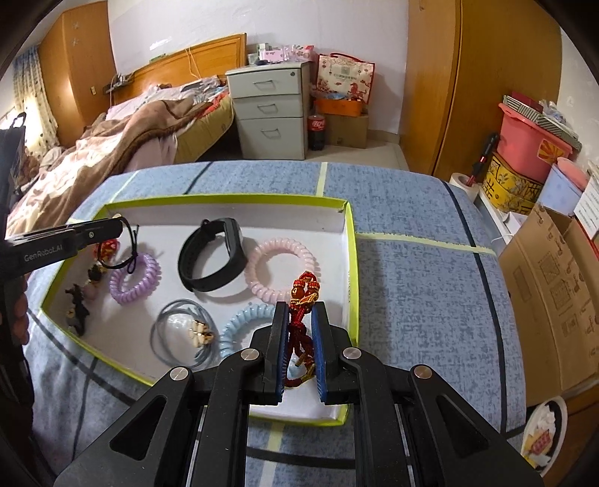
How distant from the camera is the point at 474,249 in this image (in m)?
0.170

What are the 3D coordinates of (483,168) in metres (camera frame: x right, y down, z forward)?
(0.742, -0.335, 0.652)

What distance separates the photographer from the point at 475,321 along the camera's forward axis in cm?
12.8

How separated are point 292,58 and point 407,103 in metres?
0.745

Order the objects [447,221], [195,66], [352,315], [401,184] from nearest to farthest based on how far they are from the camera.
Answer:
[352,315] → [447,221] → [401,184] → [195,66]

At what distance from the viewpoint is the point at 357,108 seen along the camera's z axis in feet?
3.850

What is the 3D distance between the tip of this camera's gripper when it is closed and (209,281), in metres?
0.063

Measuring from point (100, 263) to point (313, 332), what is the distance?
22.1 cm

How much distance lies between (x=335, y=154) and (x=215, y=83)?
3.027ft

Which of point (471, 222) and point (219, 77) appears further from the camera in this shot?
point (219, 77)

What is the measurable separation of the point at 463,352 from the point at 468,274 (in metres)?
0.070

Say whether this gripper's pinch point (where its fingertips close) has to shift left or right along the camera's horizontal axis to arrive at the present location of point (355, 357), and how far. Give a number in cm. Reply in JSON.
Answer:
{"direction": "right", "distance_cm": 1.9}

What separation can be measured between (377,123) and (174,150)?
1338 millimetres

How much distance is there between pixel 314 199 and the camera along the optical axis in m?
0.174

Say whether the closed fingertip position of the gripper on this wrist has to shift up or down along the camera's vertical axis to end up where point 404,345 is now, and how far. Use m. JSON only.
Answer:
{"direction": "down", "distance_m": 0.023}

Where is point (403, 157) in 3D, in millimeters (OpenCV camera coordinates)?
(687, -613, 1307)

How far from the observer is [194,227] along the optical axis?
20.4cm

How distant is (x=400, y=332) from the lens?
0.437ft

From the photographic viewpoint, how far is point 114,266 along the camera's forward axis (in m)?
0.165

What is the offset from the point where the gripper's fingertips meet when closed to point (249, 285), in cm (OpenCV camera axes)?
(-3.5, -1.3, 2.7)

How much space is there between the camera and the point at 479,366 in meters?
0.106

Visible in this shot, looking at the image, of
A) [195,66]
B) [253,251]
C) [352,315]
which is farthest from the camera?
[195,66]

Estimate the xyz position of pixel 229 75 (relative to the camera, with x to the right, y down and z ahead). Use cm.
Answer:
(-35.1, -90.2, 89.1)

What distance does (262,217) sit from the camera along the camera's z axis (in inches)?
7.51

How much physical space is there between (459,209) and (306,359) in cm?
22.3

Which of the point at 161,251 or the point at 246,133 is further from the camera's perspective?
the point at 246,133

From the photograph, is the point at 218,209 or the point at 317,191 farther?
the point at 317,191
